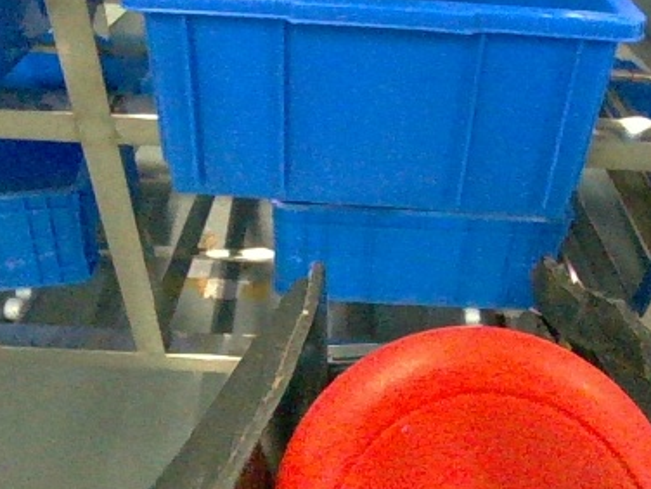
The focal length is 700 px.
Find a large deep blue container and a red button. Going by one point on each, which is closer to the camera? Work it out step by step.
Large deep blue container: at (385, 47), depth ~ 47.2 cm
Red button: at (480, 453), depth ~ 6.3 cm
Compare the depths: 6.3 < 47.2
Answer: red button
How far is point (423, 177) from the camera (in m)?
0.530
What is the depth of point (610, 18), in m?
0.458
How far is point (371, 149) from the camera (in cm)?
51.9
